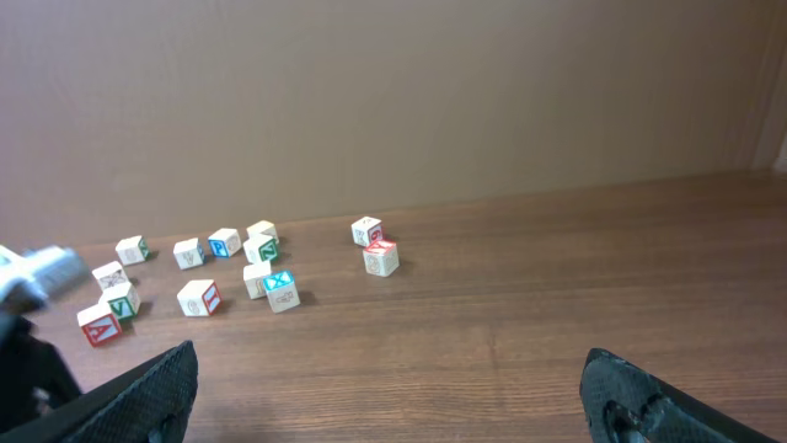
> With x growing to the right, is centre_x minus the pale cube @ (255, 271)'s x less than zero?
No.
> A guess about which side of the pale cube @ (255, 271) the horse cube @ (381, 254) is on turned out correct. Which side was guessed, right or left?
Right.
